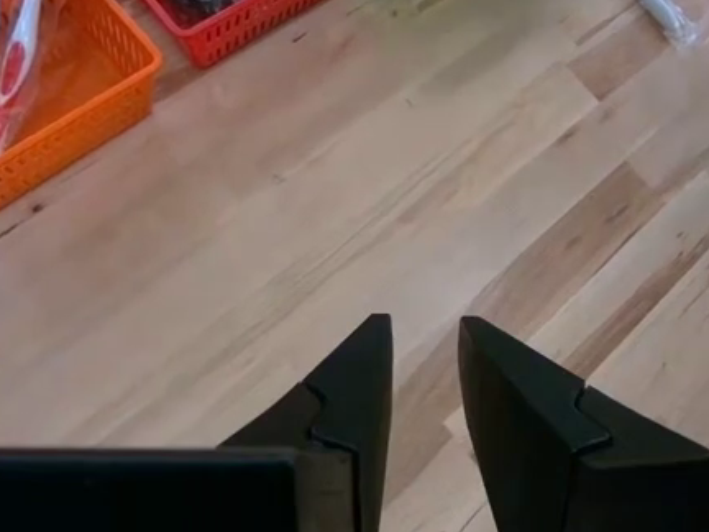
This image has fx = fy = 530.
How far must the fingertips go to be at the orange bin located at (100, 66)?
313 mm
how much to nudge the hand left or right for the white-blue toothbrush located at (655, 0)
214 mm to the right
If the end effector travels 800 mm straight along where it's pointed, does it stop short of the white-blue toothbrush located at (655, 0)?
nope
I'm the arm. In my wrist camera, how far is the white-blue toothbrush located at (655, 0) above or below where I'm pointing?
102 mm up
